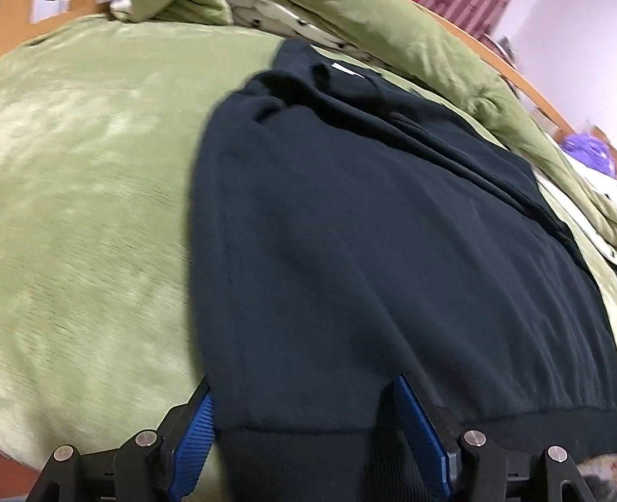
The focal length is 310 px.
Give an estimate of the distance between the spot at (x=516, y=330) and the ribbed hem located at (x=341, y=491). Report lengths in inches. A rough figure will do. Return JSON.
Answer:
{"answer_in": 6}
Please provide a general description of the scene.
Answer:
A dark navy or black garment lies spread out on a soft, light green surface that resembles bedding. Two black gripper fingers with blue inner pads are visible at the bottom edge, near the garment's lower band. In the background there are more folds of green fabric, a wooden edge, a pale wall and a purple item.
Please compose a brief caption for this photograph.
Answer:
Dark garment laid out on green bedding
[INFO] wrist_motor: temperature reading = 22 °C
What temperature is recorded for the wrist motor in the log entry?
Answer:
22 °C
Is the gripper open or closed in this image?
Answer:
The gripper is open, with a clear gap between its two fingers.
